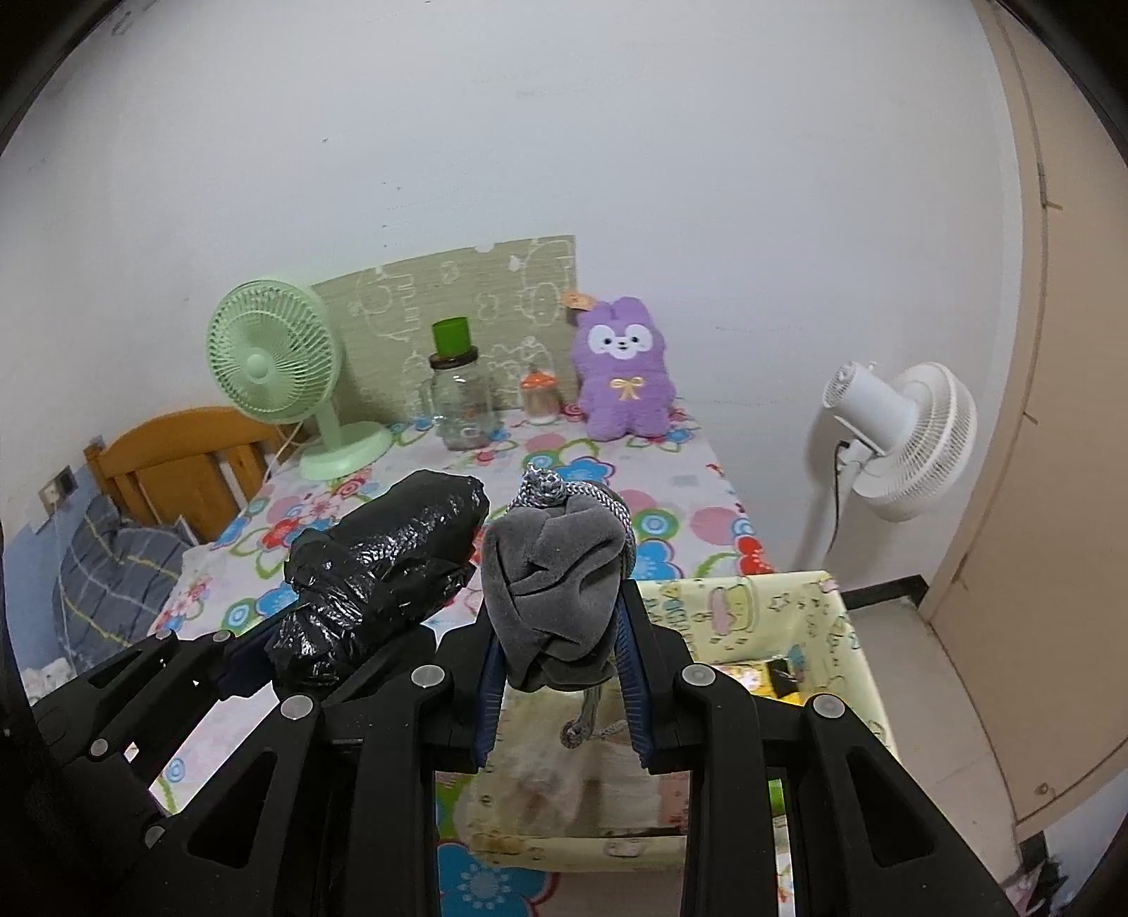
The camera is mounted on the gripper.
**Question:** Should someone behind the camera, looking the same way, grab the white fan with their left or right hand if they want to reach across their body?
1) left 2) right
**Answer:** 1

**Question:** Which side of the purple plush bunny, left or right in the camera view, faces away from the white fan?
1) right 2) left
**Answer:** 2

